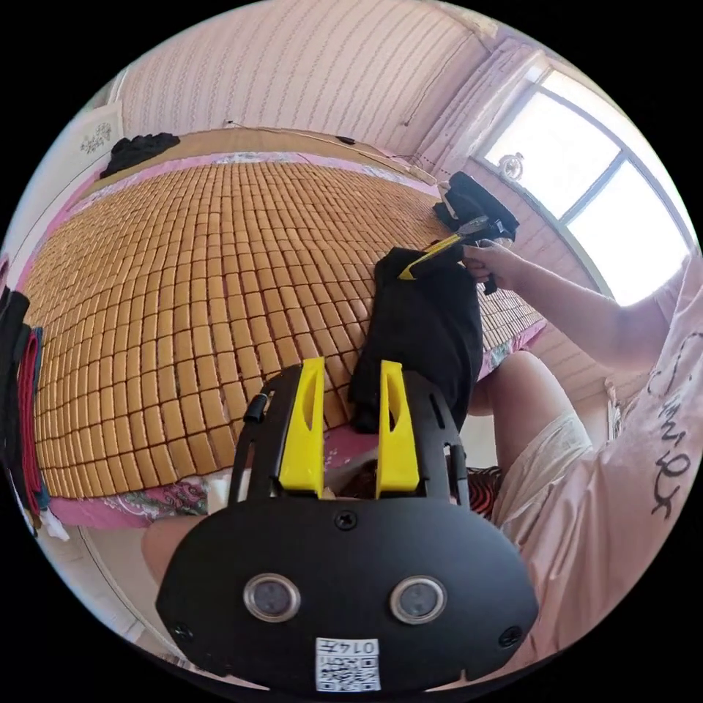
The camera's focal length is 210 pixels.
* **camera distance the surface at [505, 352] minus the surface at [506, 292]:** -145 millimeters
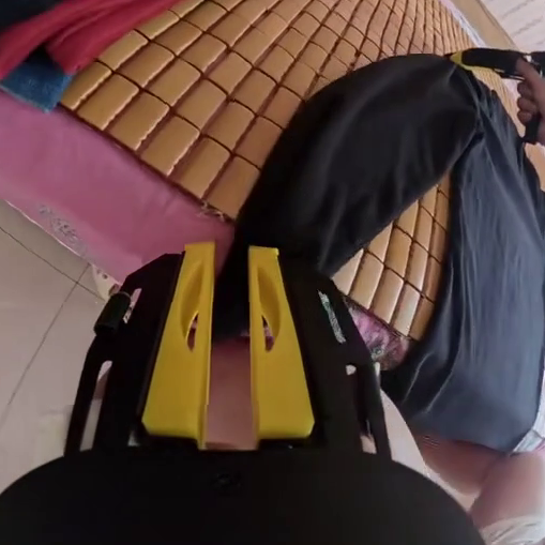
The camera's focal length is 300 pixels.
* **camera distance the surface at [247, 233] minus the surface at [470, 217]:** -149 millimeters
